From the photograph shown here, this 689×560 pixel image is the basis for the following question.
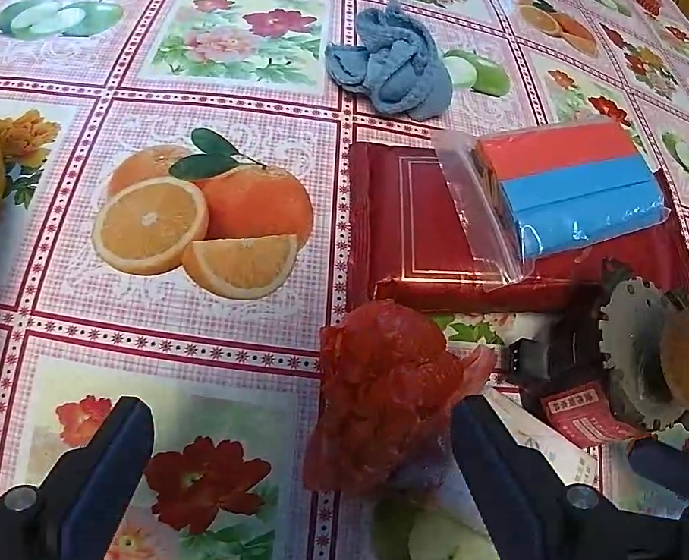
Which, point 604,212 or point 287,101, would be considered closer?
point 604,212

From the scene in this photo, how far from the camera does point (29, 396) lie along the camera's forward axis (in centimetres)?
13.8

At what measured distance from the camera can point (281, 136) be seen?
211 millimetres

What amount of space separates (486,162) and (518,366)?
8.0 cm

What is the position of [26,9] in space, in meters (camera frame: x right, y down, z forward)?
(-0.198, -0.175, 0.210)

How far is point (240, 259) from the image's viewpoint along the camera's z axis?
0.594 ft

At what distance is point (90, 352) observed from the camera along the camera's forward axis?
151mm

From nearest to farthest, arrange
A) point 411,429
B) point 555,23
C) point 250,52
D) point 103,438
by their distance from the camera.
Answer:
point 103,438 → point 411,429 → point 250,52 → point 555,23

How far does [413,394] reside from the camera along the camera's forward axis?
0.455ft

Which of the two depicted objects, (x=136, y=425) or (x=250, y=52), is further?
(x=250, y=52)

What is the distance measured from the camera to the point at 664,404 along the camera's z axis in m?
0.134

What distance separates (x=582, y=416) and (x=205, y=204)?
171 mm

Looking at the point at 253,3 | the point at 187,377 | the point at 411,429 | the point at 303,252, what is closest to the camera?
the point at 411,429

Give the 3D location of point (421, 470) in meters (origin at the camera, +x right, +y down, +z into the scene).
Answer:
(0.025, 0.059, 0.136)

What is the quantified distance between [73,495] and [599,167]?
0.686 feet

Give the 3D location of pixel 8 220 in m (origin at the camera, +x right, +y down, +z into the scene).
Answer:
(-0.143, -0.026, 0.162)

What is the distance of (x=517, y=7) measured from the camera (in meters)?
0.330

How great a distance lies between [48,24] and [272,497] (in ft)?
0.927

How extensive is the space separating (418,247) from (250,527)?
0.390 ft

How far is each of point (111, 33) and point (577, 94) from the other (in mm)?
310

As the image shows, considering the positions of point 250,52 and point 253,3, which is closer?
point 250,52

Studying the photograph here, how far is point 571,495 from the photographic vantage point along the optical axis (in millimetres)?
75

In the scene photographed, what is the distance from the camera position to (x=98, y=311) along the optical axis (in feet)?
0.518
